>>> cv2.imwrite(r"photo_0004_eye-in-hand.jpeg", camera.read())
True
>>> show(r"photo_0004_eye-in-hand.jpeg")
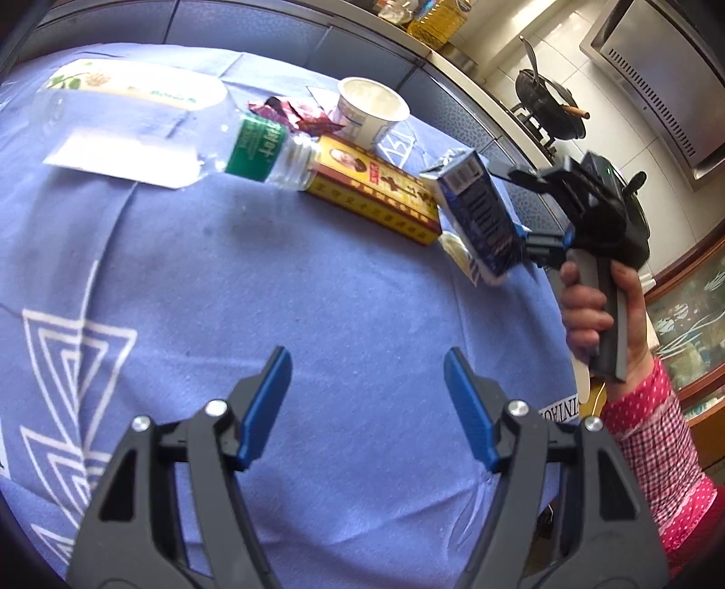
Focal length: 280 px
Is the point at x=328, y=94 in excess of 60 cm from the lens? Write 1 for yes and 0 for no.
0
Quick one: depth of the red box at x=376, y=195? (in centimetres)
Around 19.9 cm.
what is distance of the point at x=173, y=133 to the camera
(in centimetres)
Around 14.6 cm.
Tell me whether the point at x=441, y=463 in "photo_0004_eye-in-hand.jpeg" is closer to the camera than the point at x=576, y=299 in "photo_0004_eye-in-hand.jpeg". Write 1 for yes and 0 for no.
1
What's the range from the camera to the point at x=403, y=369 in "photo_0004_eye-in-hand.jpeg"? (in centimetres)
Around 17.7 cm.
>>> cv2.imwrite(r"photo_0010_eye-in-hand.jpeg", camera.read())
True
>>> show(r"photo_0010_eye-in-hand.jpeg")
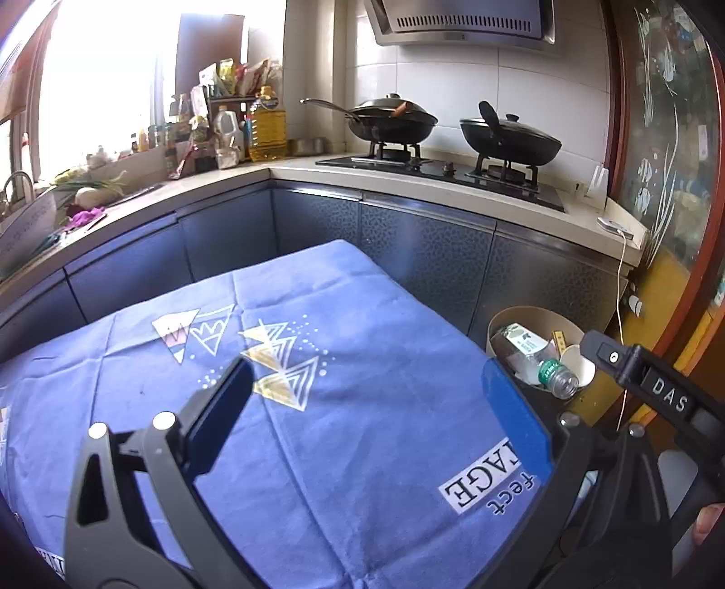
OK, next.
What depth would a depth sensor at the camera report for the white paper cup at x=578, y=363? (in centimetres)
Around 33.9 cm.
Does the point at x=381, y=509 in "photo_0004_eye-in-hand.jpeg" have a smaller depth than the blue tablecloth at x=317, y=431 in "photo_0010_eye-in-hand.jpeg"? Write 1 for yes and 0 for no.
1
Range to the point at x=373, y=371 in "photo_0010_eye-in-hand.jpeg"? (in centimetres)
Around 30.6 cm.
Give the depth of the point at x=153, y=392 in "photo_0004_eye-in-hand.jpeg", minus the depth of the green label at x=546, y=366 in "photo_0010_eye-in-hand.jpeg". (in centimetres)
-22.9 cm.
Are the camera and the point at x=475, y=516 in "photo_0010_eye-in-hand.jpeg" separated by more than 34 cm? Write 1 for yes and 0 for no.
0
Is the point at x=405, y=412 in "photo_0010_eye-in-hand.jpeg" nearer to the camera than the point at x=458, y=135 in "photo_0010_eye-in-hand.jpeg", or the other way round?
The point at x=405, y=412 in "photo_0010_eye-in-hand.jpeg".
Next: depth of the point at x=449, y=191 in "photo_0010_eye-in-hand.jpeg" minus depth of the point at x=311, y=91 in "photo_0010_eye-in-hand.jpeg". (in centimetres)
Around -50.2 cm.
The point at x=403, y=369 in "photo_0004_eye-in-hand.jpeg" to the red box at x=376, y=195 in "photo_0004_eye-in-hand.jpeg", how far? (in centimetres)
Around 12.5 cm.
